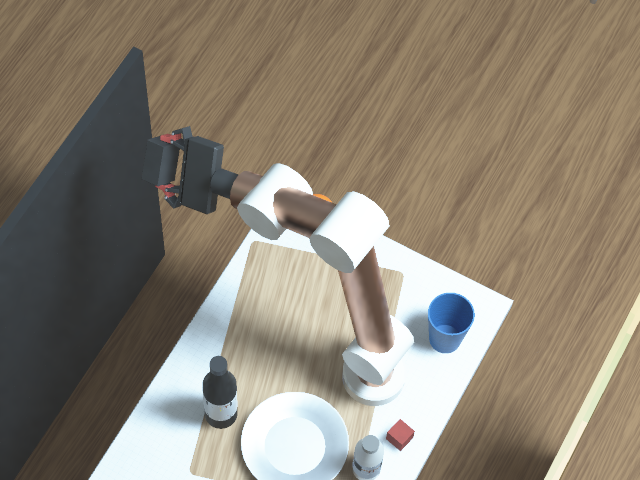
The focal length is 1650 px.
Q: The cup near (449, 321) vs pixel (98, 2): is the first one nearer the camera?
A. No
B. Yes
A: B.
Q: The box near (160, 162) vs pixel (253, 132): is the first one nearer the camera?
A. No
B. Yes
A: B.
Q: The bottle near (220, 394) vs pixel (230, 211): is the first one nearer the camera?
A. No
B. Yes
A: B.
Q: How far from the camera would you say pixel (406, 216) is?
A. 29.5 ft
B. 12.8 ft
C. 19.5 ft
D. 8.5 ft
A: B.
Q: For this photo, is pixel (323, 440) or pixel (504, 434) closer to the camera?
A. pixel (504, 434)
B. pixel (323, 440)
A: B.
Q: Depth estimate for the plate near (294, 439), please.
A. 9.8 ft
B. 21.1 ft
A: A.
